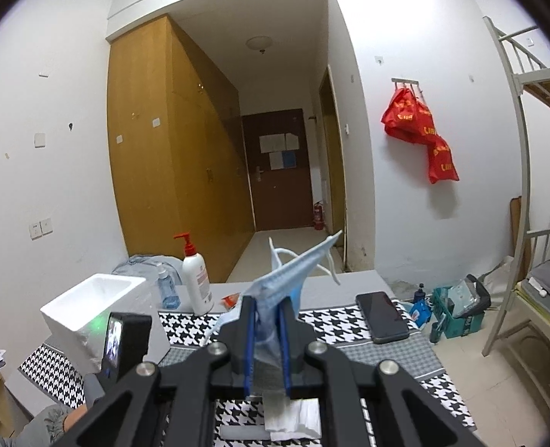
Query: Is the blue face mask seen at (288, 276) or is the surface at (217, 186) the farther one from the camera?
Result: the surface at (217, 186)
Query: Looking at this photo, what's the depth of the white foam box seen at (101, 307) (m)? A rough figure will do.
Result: approx. 0.3 meters
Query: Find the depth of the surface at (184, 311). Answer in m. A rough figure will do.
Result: approx. 0.5 meters
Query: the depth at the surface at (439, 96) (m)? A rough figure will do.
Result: approx. 1.1 meters
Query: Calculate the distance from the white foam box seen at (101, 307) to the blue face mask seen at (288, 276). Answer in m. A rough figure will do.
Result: approx. 0.3 meters
